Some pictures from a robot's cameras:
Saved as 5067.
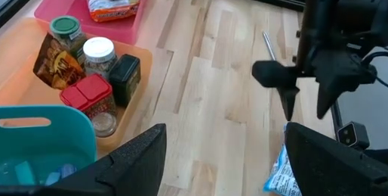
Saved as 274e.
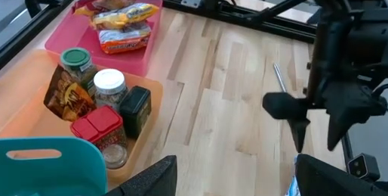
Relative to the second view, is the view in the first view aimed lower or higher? Lower.
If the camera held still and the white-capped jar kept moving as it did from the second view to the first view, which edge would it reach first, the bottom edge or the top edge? The top edge.
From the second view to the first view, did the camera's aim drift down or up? Down.
